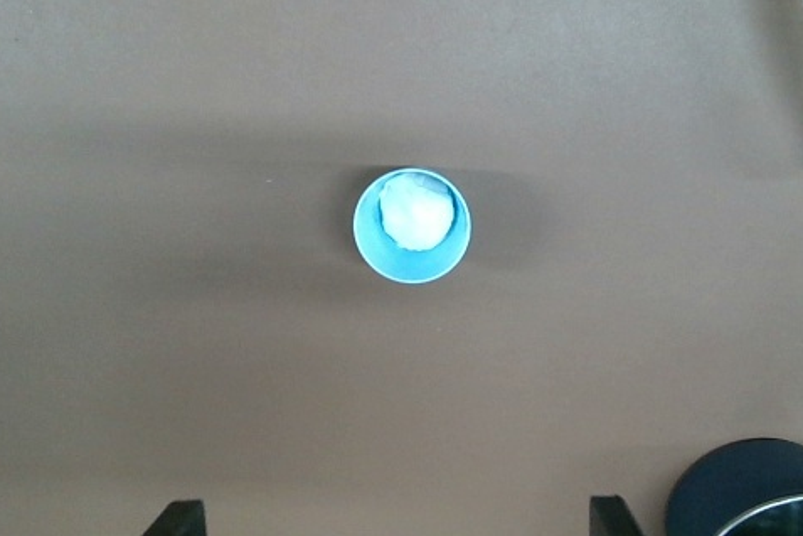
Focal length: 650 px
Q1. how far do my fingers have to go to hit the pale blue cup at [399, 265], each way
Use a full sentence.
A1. For the jaws to reach the pale blue cup at [399, 265], they need to travel 0.7 inches to the left, 1.0 inches up and 12.8 inches forward.

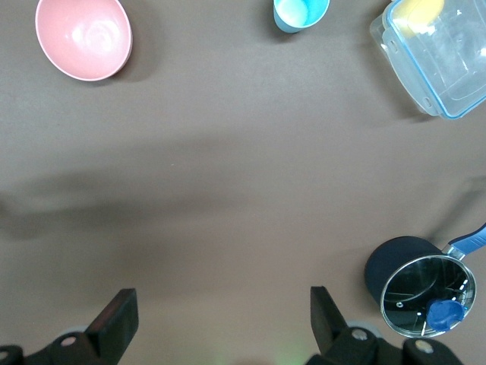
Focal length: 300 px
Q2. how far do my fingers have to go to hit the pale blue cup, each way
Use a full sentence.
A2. For the jaws to reach the pale blue cup, they need to travel 3.6 inches to the right, 11.4 inches up and 13.1 inches forward.

